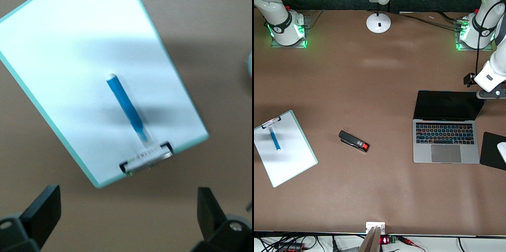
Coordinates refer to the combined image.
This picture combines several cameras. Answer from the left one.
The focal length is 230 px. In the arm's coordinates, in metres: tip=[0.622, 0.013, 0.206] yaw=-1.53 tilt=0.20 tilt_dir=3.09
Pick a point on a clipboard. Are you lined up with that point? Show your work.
Clipboard: pixel (60, 52)
Spot straight below the gripper: (140, 103)
Error right in the picture ≈ -0.117 m
Error up in the picture ≈ 0.080 m
Picture right, in the arm's axes = (cos(yaw), sin(yaw)) = (cos(-1.53), sin(-1.53)) = (0.041, -0.999)
Picture up, in the arm's axes = (-sin(yaw), cos(yaw)) = (0.999, 0.041)
Move = error right * picture right + error up * picture up = -0.117 * (0.041, -0.999) + 0.080 * (0.999, 0.041) = (0.075, 0.120) m
New position = tip + move = (0.622, 0.013) + (0.075, 0.120) = (0.697, 0.133) m
Distance to move = sqrt(0.075^2 + 0.120^2) = 0.142 m
Lined up (within 0.02 m)? 0.142 >= 0.02, so no
